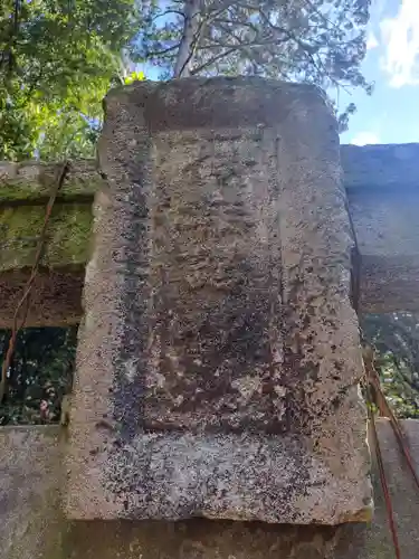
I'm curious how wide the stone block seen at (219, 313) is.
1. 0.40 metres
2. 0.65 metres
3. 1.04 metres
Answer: 1
